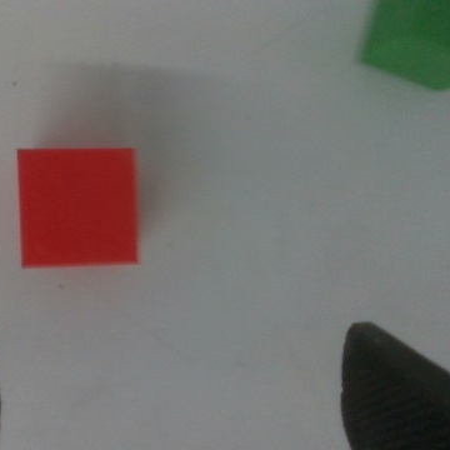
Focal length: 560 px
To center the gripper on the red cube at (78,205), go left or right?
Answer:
For the red cube at (78,205), it's left.
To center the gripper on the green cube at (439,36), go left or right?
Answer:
For the green cube at (439,36), it's right.
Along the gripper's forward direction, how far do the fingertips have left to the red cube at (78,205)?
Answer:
Roughly 0.127 meters ahead of the tips.
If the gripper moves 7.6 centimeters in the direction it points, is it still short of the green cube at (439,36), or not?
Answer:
Yes.
